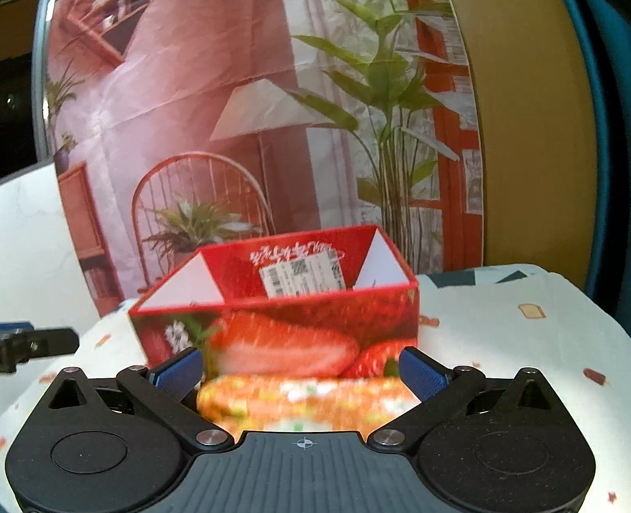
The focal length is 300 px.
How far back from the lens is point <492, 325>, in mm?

392mm.

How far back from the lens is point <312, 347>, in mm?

296mm.

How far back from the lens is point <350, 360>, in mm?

301mm.

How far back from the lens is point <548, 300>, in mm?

415mm.

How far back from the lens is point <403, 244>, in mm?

706mm.

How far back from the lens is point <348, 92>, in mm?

603mm.

